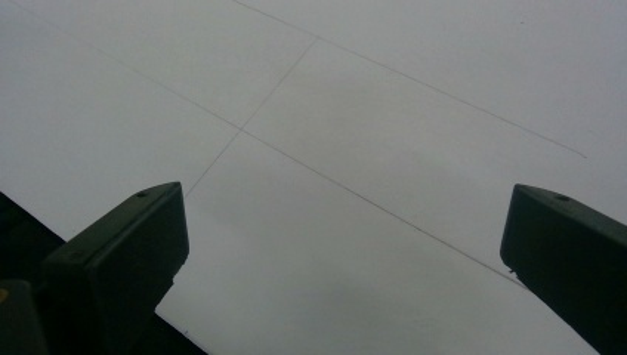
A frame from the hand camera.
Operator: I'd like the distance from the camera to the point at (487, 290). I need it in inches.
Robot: About 6.4 in from the camera.
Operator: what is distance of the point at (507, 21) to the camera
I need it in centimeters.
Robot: Estimated at 23.8 cm.
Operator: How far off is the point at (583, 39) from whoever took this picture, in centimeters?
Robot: Roughly 23.0 cm.
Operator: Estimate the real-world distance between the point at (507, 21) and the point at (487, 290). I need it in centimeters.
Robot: Just about 19.8 cm.
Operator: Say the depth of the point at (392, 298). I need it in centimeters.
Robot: It's roughly 16.3 cm from the lens.
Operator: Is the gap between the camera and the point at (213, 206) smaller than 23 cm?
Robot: Yes.
